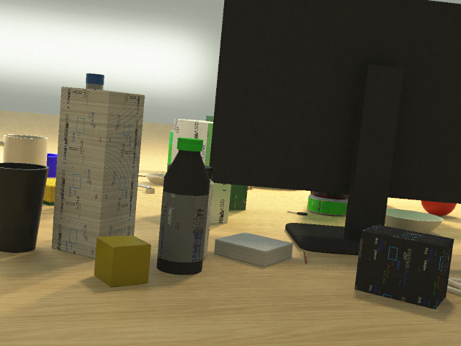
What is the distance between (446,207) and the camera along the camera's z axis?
4.177ft

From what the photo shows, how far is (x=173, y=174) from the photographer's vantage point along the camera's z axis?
655 mm

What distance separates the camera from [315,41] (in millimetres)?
879

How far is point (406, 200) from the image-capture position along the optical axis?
1.518 metres

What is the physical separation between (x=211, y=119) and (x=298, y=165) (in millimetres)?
252

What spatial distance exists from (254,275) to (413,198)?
359 millimetres

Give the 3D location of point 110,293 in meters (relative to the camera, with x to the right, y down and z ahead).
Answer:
(-0.120, 0.120, 0.575)

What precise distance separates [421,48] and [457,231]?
0.415 m

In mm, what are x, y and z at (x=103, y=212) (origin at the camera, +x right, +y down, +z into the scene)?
(-152, 47, 689)

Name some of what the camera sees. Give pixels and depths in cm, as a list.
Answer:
- cube (122, 260): 59.6 cm
- monitor (341, 105): 89.3 cm

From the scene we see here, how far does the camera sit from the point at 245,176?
896mm

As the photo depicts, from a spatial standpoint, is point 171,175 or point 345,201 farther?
point 345,201

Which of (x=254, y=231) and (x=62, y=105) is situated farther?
(x=254, y=231)

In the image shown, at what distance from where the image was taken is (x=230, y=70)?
876 millimetres

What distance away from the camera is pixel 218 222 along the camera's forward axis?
978 millimetres

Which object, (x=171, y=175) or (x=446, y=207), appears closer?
(x=171, y=175)

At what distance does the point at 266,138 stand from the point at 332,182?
0.412ft

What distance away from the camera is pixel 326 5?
87.4cm
